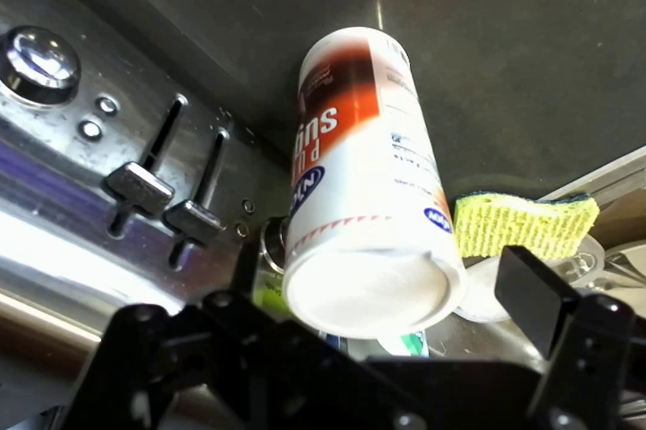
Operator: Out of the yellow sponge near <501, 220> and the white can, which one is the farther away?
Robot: The yellow sponge, I'd say.
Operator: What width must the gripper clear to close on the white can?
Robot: Around 7.1 cm across.
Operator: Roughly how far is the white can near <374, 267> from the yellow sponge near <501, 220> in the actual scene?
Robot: Best guess: 25.8 cm.
